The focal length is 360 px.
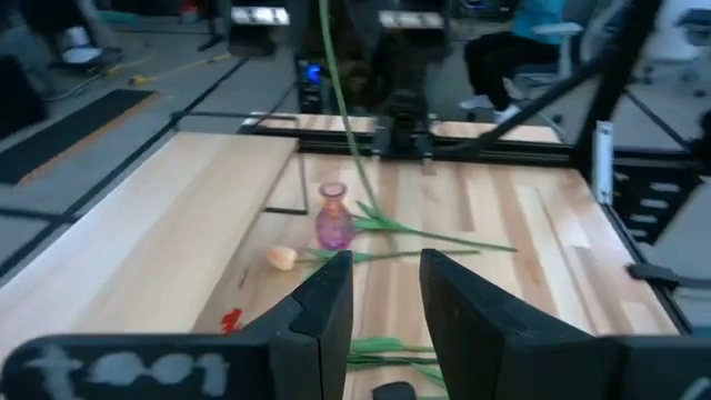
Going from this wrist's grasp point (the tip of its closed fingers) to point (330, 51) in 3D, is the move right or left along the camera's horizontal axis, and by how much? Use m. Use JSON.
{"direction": "left", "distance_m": 0.031}

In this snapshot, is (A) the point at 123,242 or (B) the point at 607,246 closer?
(A) the point at 123,242

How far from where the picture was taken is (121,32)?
4.658 metres

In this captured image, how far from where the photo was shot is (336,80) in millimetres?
322

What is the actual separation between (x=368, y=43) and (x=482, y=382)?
261mm

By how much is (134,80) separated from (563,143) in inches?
149.96

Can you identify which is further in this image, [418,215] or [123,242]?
[418,215]

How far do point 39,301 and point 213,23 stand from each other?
16.835ft

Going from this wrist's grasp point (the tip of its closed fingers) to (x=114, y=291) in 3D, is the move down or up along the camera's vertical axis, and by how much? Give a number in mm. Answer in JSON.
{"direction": "down", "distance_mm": 62}

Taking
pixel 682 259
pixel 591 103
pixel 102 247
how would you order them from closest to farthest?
pixel 102 247
pixel 591 103
pixel 682 259

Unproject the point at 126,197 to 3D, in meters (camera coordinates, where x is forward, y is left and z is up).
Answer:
(0.436, 0.283, 0.008)

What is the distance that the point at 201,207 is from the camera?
16.58 inches

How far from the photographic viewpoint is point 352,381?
1.339 feet

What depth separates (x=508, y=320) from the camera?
2.48 inches

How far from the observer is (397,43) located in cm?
29.2

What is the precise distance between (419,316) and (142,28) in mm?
5876

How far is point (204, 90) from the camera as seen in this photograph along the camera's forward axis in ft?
10.502

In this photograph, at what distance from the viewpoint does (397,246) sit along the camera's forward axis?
57.6 centimetres

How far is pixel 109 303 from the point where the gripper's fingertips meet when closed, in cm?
31.8

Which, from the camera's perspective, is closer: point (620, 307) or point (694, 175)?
point (620, 307)

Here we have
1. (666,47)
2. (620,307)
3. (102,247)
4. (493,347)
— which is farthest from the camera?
(666,47)

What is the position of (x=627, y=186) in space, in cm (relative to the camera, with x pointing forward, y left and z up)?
(74.2, -56.2, 3.6)

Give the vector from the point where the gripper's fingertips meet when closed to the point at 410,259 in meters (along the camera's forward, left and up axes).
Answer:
(0.442, -0.071, -0.067)

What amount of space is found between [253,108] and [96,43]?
2.120 metres

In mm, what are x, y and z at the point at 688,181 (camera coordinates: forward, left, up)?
(713, -663, 44)

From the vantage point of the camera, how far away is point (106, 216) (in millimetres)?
410

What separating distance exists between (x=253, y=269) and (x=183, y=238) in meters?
0.173
